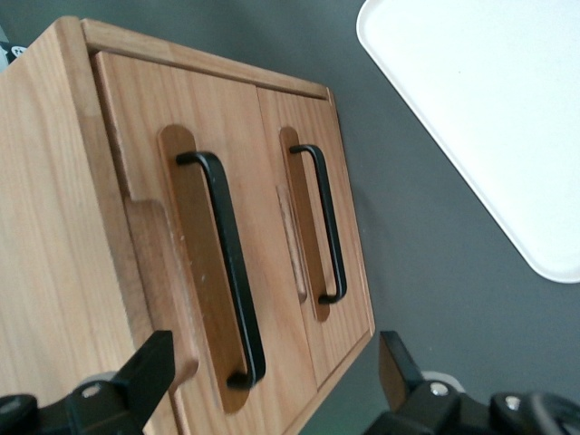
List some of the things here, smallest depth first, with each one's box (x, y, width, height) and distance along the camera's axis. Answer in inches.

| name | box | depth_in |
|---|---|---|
| wooden cabinet | [0, 18, 374, 417] | 8.2 |
| white tray | [357, 0, 223, 283] | 14.3 |

